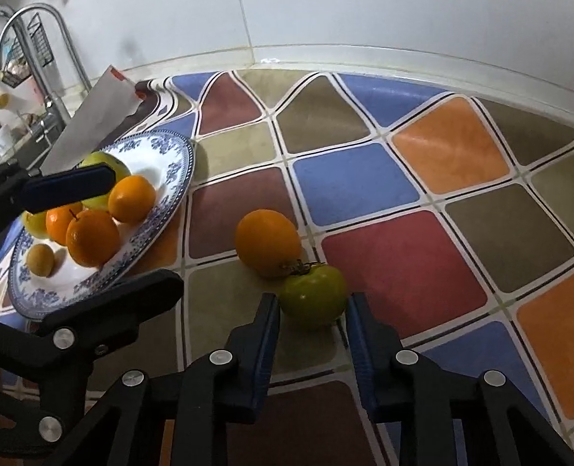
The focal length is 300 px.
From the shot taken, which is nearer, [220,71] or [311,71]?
[311,71]

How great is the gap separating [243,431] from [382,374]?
7.2 centimetres

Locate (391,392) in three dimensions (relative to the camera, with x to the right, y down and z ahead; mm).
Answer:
(27, 43, 68)

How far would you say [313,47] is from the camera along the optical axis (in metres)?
0.23

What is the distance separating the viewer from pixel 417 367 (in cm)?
7.1

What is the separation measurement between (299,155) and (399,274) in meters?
0.12

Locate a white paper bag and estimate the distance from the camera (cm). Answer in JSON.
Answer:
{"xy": [100, 111], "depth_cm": 32.8}

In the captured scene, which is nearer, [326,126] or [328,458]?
[328,458]

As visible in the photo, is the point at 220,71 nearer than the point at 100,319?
No

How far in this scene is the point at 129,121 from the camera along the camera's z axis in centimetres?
35.7

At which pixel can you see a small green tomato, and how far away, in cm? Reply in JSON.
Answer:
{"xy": [314, 295], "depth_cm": 11.8}

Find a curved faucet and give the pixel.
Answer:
(27, 42)

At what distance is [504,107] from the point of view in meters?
0.15

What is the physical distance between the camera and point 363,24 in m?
0.19

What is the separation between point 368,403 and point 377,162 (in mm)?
166

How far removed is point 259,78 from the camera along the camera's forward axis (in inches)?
9.95

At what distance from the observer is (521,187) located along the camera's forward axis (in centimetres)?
15.5

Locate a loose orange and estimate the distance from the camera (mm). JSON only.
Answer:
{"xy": [266, 242], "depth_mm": 140}

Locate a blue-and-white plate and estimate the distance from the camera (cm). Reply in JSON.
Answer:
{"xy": [173, 159], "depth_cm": 23.7}

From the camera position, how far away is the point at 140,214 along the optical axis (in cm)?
19.5

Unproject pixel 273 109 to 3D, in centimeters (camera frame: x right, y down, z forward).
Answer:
(-1.4, -11.5, 26.2)

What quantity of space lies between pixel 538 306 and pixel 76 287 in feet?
0.91
